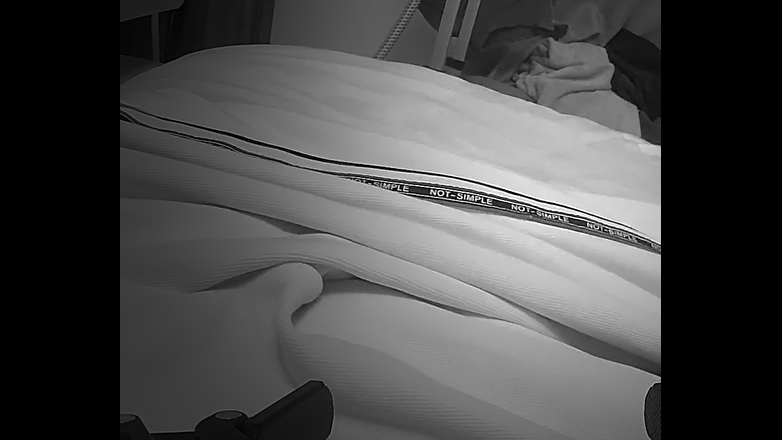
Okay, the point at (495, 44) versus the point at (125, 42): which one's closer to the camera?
point at (495, 44)

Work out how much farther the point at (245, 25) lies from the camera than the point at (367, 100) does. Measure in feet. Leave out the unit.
3.9

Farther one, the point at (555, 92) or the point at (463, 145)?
point at (555, 92)

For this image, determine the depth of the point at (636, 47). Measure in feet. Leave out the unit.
4.4

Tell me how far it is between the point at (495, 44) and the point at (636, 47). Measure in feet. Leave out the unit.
1.6

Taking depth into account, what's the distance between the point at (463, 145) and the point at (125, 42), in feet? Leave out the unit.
6.0

